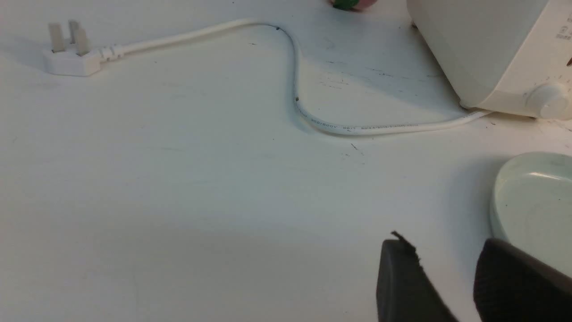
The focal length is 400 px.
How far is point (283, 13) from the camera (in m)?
0.444
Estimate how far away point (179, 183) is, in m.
0.245
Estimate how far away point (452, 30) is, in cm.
39.6
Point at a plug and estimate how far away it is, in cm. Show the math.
Pixel: (70, 59)
Endpoints: (71, 75), (74, 20)
Apparent span = √((74 - 71)² + (75 - 20)²) = 55 px
Actual span ≈ 4.1 cm
Depth = focal length × actual span / apparent span = 400 × 4.1 / 55 = 29.8 cm
